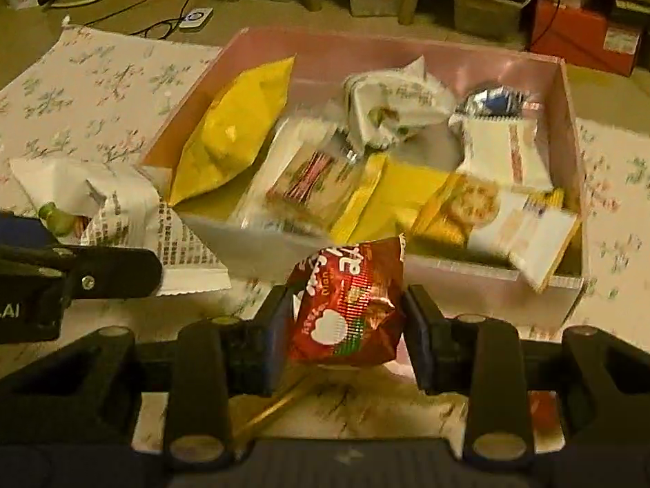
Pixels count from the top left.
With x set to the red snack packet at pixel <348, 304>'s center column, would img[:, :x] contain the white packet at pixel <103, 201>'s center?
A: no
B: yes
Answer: B
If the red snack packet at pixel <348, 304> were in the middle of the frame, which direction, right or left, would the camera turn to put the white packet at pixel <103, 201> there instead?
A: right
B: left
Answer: B
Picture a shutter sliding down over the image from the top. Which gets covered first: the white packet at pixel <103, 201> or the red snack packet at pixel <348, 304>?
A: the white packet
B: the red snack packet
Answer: A
